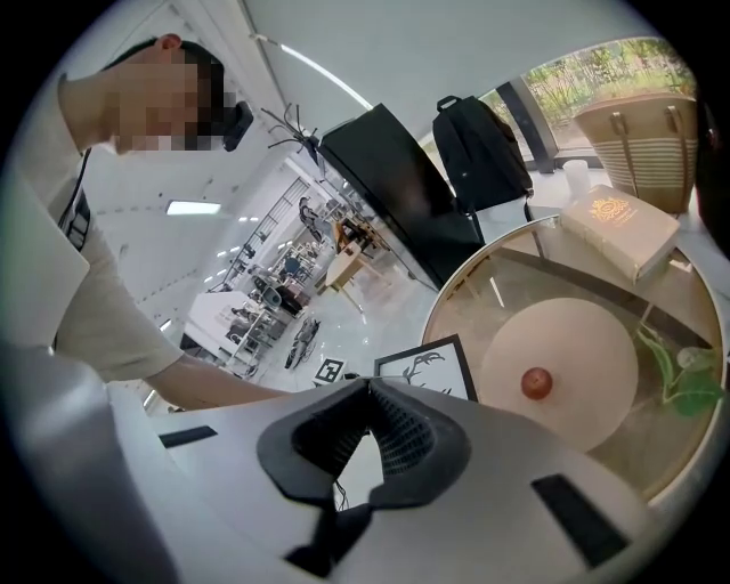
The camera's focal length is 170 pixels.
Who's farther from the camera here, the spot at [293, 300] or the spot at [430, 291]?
In this photo, of the spot at [293, 300] and the spot at [430, 291], the more distant one is the spot at [293, 300].
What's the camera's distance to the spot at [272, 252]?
The spot at [272, 252] has a depth from the camera of 4.15 metres.
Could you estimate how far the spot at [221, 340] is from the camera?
In camera coordinates, the spot at [221, 340] has a depth of 4.26 metres.
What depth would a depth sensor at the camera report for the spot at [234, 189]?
The depth at the spot at [234, 189] is 2.80 metres.
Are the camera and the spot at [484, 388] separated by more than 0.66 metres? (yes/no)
no
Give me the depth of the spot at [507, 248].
The spot at [507, 248] has a depth from the camera of 0.40 metres.
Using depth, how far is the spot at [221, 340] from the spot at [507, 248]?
Measured point to point, the spot at [221, 340] and the spot at [507, 248] are 6.37 metres apart.
